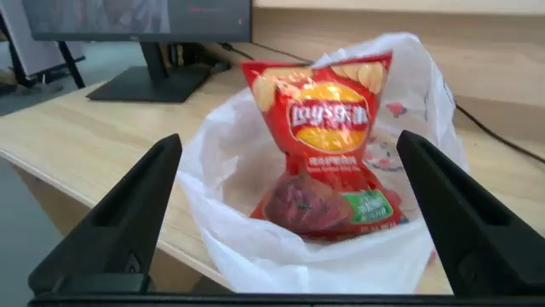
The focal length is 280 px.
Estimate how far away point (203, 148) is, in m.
0.265
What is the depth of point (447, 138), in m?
0.280
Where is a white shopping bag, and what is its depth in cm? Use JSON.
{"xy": [267, 261], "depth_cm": 21.0}
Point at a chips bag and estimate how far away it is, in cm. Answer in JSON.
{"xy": [328, 200], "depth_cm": 22.6}
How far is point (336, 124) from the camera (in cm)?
24.1
